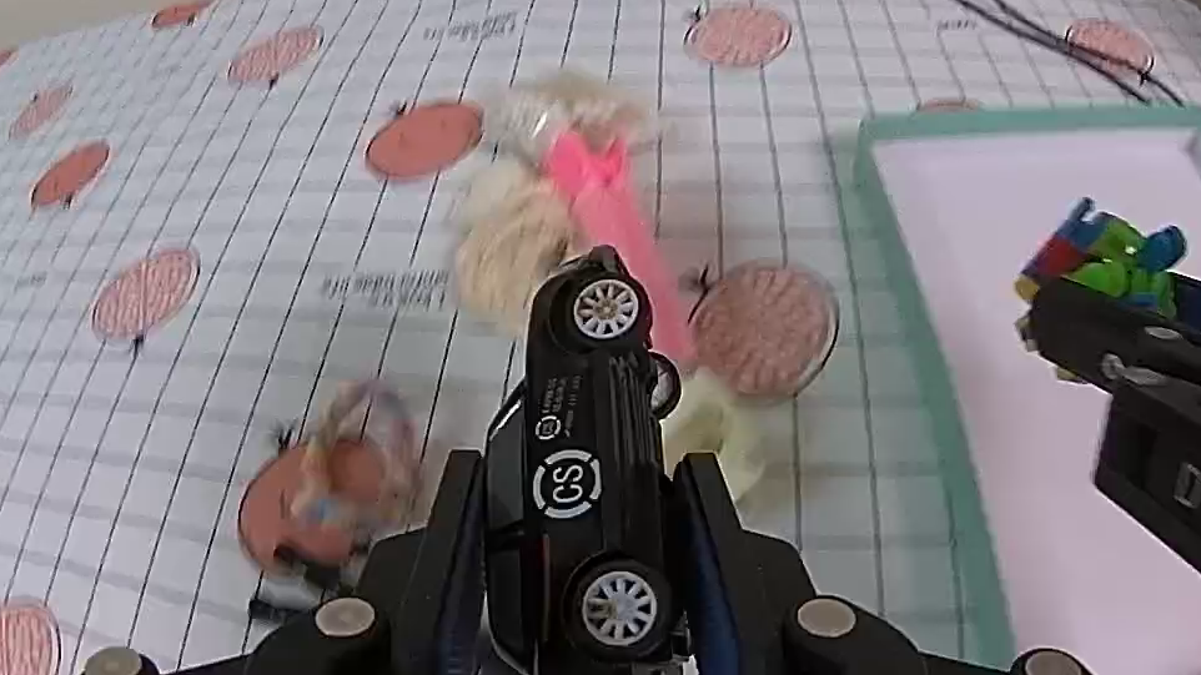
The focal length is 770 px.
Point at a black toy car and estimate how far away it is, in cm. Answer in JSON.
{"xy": [581, 589], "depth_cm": 9.5}
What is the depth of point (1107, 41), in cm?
41.9
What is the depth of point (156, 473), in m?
0.31
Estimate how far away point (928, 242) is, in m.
0.33
